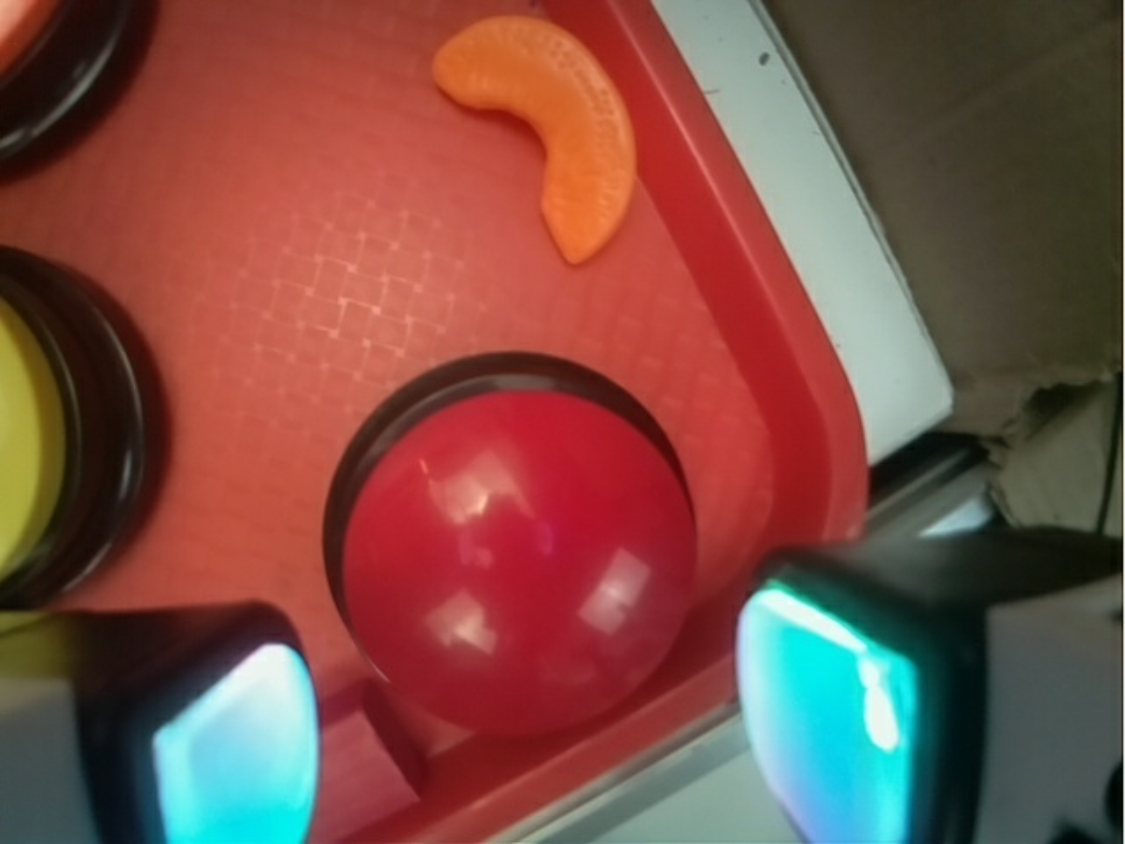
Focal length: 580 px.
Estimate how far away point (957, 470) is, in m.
0.168
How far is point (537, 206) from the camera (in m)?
0.145
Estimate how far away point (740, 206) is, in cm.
13.6
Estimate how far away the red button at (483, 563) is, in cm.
11.5
